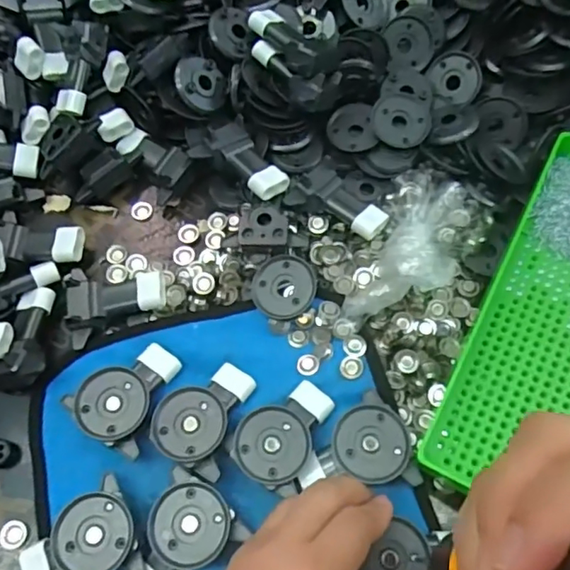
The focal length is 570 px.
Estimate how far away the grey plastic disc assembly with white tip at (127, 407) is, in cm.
34.6
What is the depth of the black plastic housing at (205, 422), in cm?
33.9
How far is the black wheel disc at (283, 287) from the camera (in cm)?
37.6
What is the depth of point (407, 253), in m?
0.352
